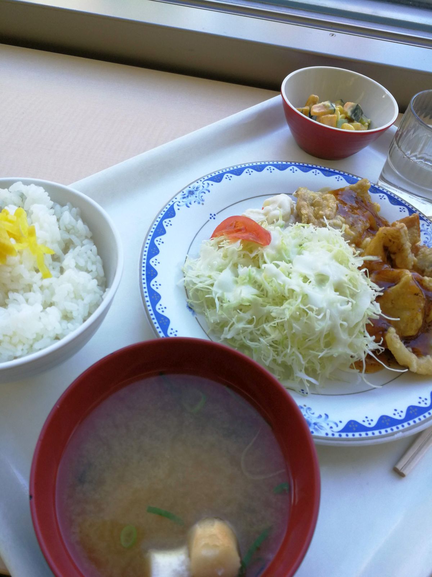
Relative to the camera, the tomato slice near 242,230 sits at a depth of 35.9 cm.
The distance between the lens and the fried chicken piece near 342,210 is 39.1 cm.
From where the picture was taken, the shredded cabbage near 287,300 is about 33.6 cm away.
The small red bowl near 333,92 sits 47.6 cm from the camera.
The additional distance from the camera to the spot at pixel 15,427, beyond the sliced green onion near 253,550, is 5.0 cm.
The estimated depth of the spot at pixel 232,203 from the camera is 39.6 cm.
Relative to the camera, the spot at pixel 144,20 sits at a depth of 50.1 cm.
